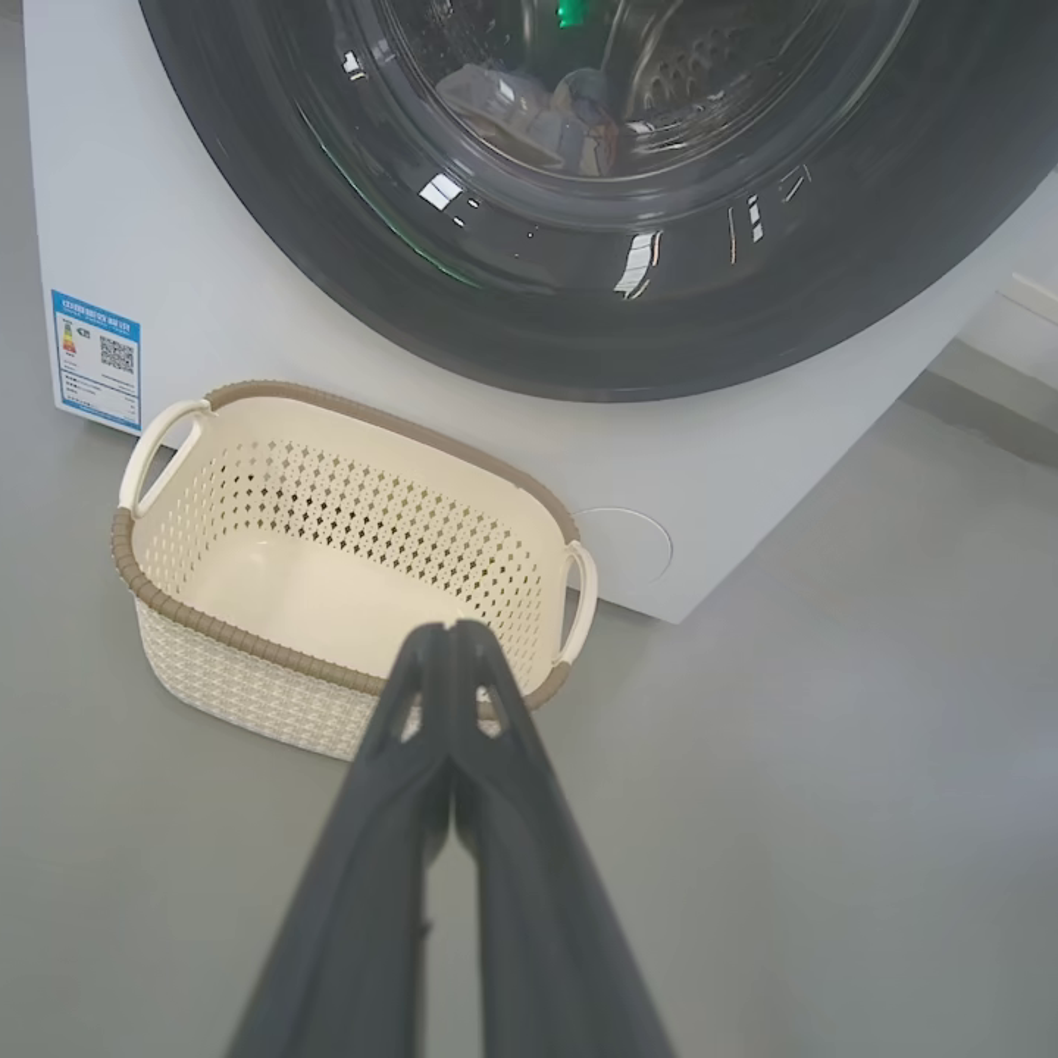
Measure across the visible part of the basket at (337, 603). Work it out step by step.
Actual size: about 23.1 cm
Edge pixels: (287, 743), (403, 423)
Apparent size = sqrt((403 - 287)^2 + (743 - 423)^2) = 340 px
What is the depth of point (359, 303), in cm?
42.5
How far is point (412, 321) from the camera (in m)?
0.43
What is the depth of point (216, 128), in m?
0.37
